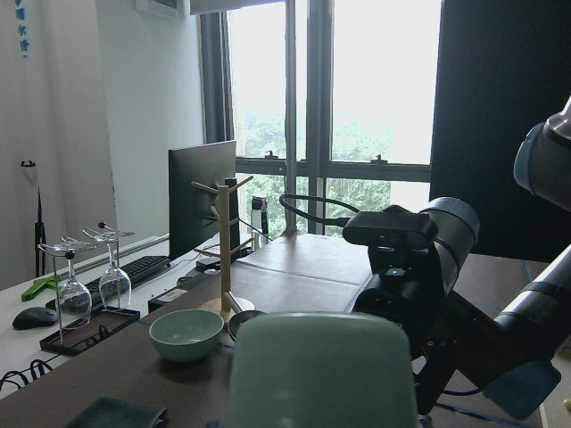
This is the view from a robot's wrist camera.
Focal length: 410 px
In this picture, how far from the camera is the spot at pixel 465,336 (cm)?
Maybe 49.8 centimetres.
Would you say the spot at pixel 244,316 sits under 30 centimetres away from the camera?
no
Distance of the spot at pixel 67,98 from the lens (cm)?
It's 231.5 centimetres away.
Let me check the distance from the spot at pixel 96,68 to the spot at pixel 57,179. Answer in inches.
~28.3 inches
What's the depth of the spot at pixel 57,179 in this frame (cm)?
Approximately 247.2 centimetres.
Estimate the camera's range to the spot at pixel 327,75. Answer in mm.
Maybe 2794 millimetres.
